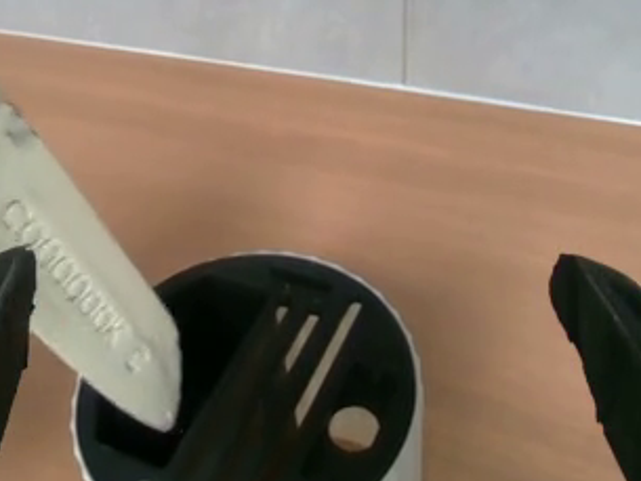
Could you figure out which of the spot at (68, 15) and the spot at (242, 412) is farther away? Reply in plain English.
Looks like the spot at (68, 15).
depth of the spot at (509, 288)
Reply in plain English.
Close to 22.2 inches.
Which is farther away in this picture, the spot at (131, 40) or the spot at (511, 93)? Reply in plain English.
The spot at (131, 40).
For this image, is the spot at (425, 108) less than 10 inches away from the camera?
No
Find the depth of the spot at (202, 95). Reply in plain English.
Close to 32.7 inches.
